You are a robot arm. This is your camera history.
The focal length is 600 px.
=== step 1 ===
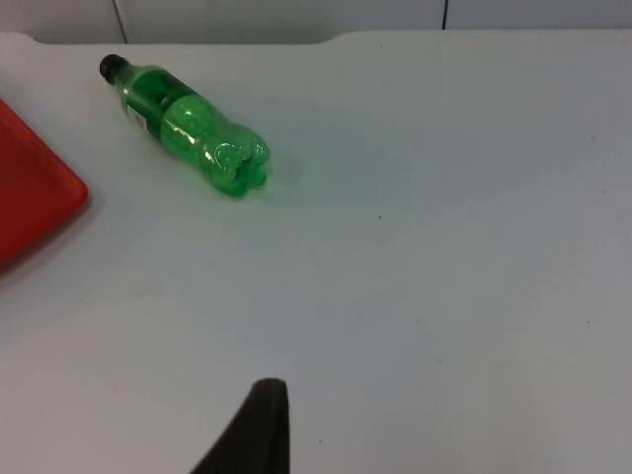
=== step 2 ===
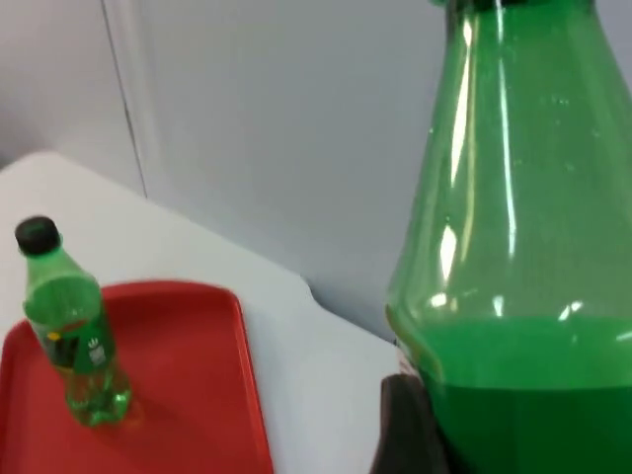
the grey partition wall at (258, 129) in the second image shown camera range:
631 mm
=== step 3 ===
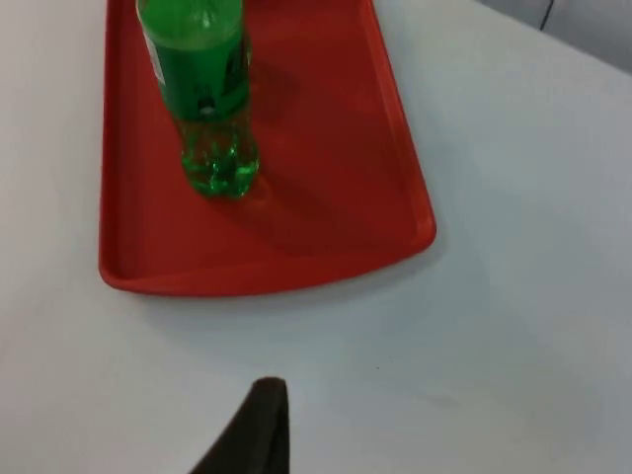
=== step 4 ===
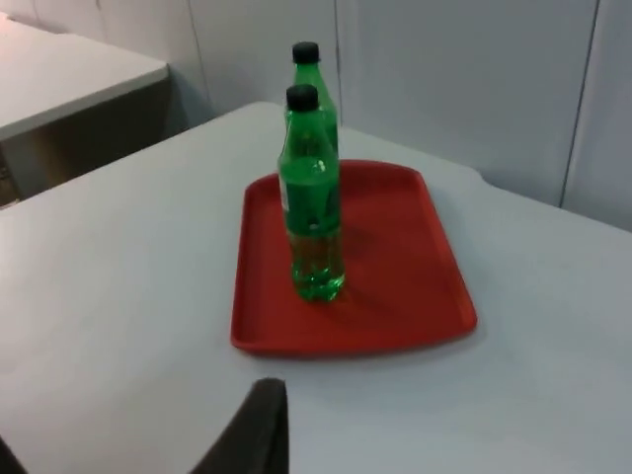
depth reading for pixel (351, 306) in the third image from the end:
730 mm
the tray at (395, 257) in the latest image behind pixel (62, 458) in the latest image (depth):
194 mm
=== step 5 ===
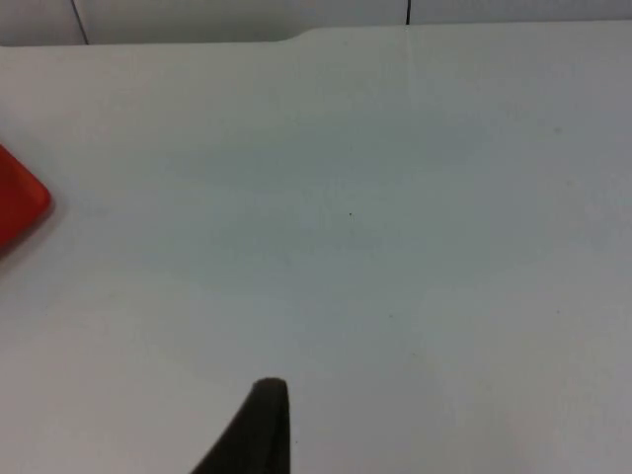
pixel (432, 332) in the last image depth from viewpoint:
450 mm
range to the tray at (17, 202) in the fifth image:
548 mm
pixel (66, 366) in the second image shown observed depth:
522 mm
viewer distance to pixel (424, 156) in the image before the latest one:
936 mm
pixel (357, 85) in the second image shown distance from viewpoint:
527 mm
